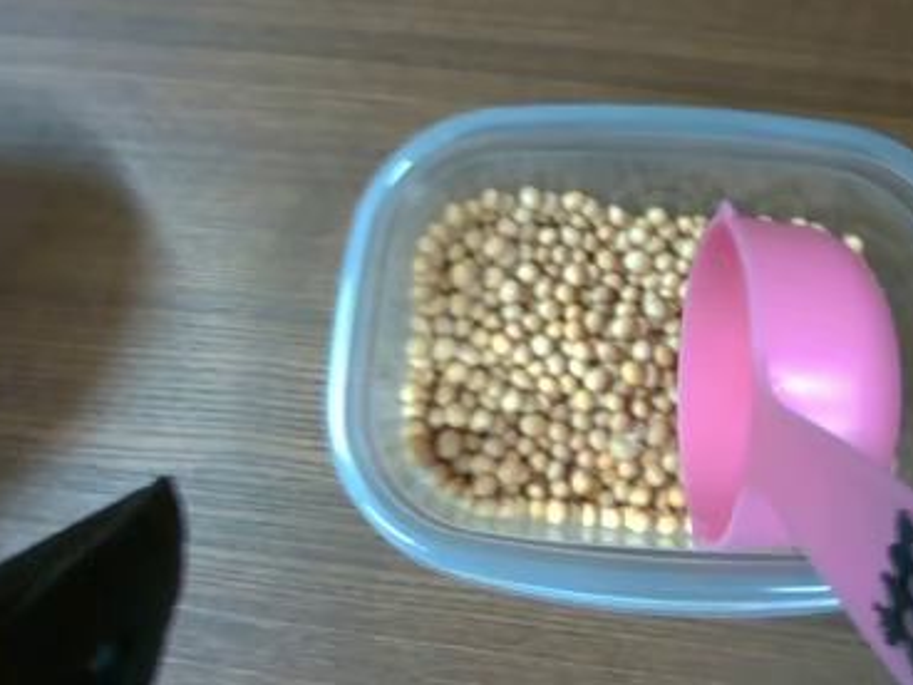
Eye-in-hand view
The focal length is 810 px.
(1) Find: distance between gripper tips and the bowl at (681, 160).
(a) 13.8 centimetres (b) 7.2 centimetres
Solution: (a) 13.8 centimetres
